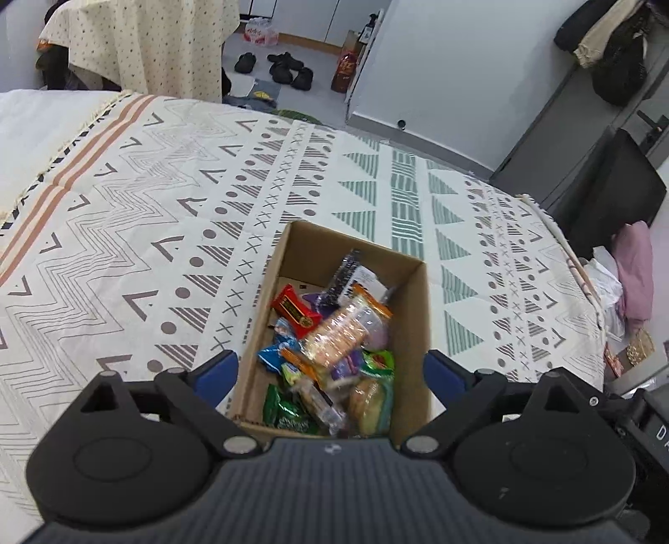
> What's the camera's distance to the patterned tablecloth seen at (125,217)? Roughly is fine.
About 14 in.
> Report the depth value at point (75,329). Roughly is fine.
About 10 in.
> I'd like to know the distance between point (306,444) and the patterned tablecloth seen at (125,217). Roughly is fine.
About 17 in.
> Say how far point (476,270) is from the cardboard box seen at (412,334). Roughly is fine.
About 10 in.
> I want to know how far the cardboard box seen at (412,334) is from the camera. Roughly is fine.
About 12 in.
